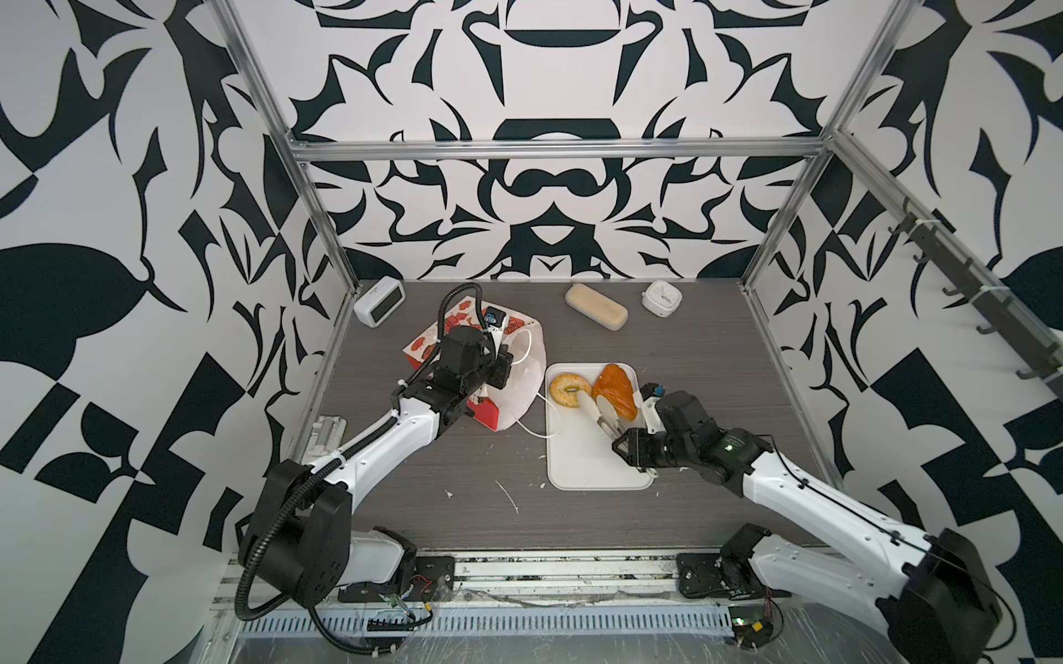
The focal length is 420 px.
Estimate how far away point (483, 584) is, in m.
0.746
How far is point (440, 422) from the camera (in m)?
0.614
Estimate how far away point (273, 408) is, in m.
0.903
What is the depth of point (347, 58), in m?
0.829
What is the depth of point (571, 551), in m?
0.788
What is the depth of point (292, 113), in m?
0.899
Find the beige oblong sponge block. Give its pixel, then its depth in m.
(596, 306), 1.127 m
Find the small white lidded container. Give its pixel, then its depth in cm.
(660, 297), 115.3 cm
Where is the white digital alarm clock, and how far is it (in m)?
(386, 297), 1.100 m
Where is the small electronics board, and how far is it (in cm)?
(752, 627), 71.0 cm
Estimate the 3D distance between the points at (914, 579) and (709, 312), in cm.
84.5
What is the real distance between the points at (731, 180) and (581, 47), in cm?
49.2
